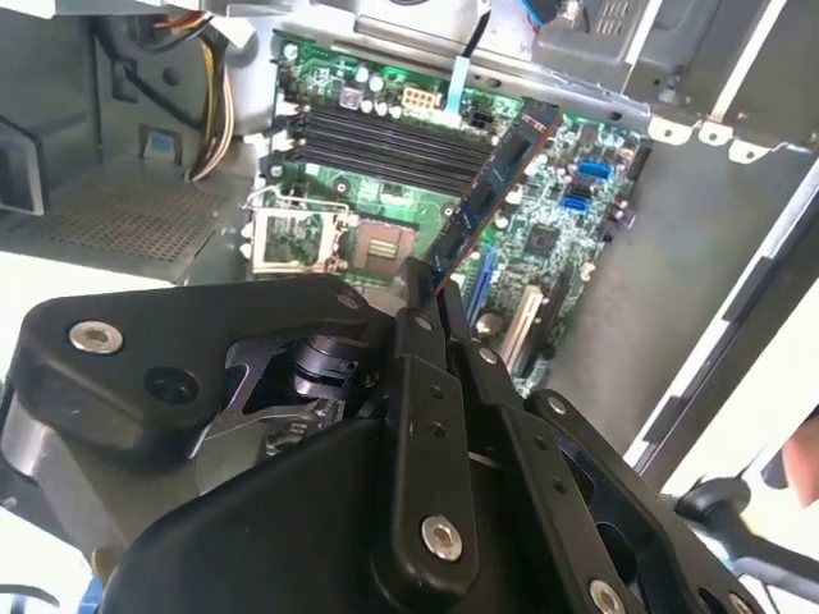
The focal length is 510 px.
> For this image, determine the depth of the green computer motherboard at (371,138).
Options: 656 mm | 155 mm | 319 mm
319 mm
